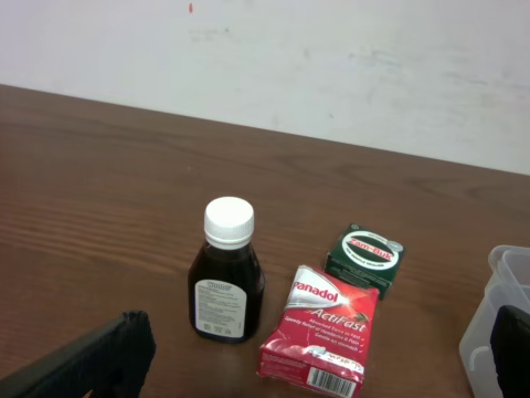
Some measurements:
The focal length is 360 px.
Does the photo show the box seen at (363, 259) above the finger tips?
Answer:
yes
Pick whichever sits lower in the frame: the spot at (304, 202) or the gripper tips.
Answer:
the gripper tips
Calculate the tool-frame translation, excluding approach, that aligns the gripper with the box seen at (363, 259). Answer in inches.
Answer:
right 1.8 in, then down 4.8 in
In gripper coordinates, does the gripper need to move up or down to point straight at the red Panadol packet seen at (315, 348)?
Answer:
down
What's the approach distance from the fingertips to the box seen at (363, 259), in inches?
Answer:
8.0 in
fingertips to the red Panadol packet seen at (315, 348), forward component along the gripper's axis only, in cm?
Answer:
9.8 cm
